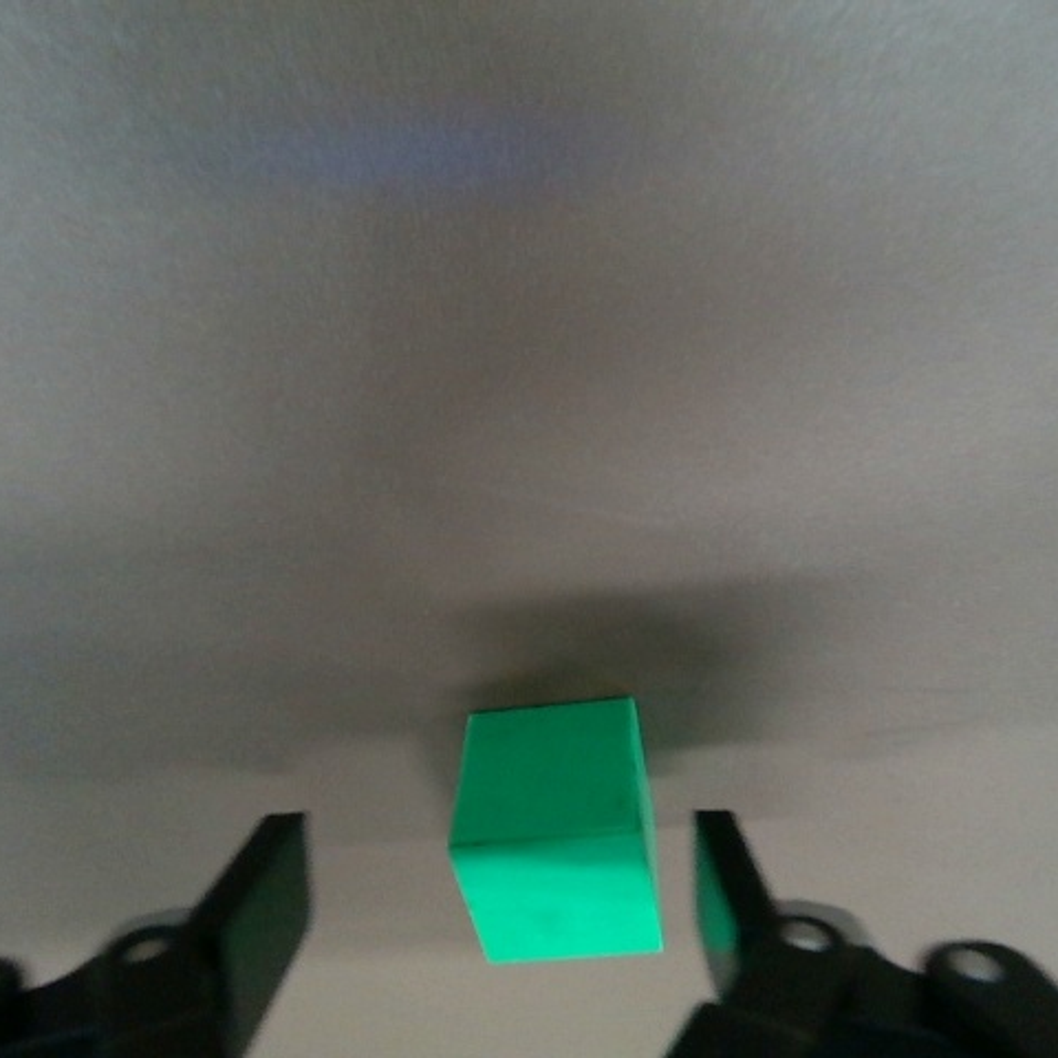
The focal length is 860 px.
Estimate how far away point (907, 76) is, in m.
0.12
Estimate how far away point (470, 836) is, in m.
0.15
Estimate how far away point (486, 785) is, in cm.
16.1
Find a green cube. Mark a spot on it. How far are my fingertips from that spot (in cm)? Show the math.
Where the fingertips would meet: at (500, 843), depth ≈ 16.4 cm
Green cube: at (552, 847), depth ≈ 14.8 cm
Forward = object depth - fingertip depth = 14.8 - 16.4 = -1.6 cm
Right of the fingertips ≈ 1.0 cm
Down from the fingertips ≈ -0.5 cm
Straight-line distance = sqrt(forward^2 + right^2 + down^2) = sqrt((-1.6)^2 + 1.0^2 + (-0.5)^2) = 2.0 cm
